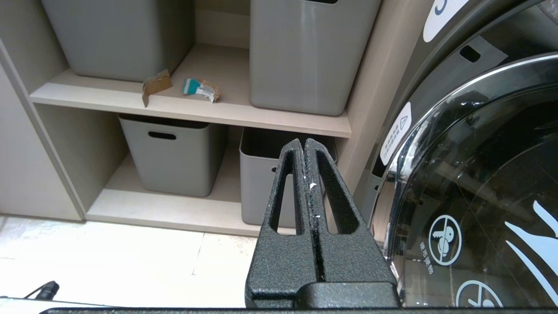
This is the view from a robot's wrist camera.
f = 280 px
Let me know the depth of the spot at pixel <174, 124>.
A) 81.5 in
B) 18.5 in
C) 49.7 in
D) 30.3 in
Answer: D) 30.3 in
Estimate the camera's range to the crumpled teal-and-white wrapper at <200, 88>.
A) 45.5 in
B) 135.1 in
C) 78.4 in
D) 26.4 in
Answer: D) 26.4 in
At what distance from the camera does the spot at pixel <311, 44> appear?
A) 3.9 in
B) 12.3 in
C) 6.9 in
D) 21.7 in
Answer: D) 21.7 in
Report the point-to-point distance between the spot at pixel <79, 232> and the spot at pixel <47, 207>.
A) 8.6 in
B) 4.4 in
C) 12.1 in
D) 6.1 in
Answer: B) 4.4 in
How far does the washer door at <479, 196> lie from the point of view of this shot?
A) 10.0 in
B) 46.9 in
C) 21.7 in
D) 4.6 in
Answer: A) 10.0 in
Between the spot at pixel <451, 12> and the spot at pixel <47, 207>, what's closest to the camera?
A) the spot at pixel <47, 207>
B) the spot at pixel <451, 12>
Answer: B) the spot at pixel <451, 12>
